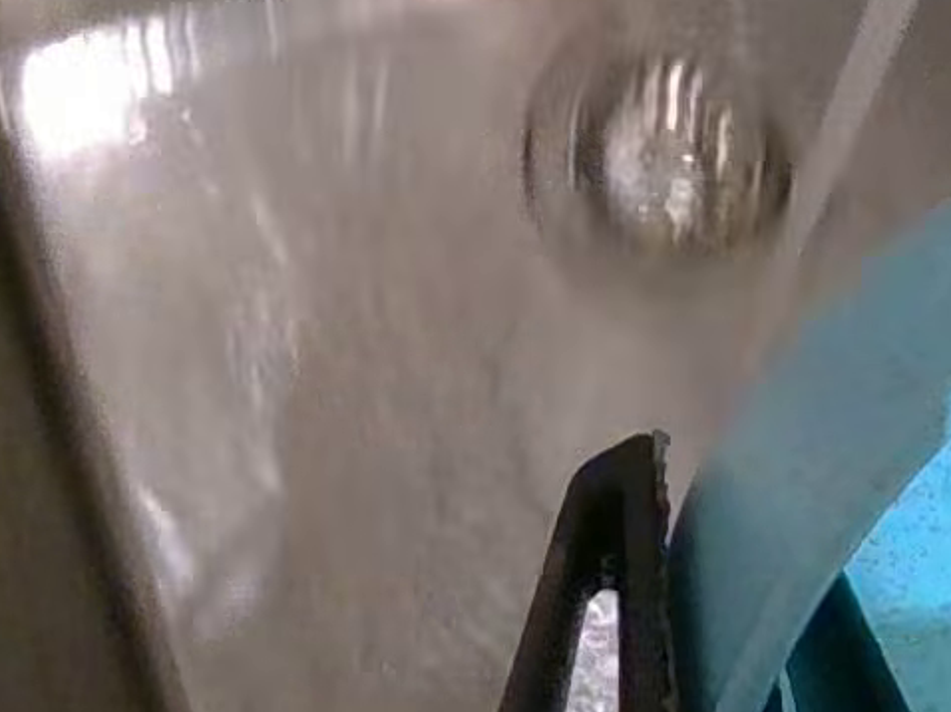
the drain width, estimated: 9.2cm
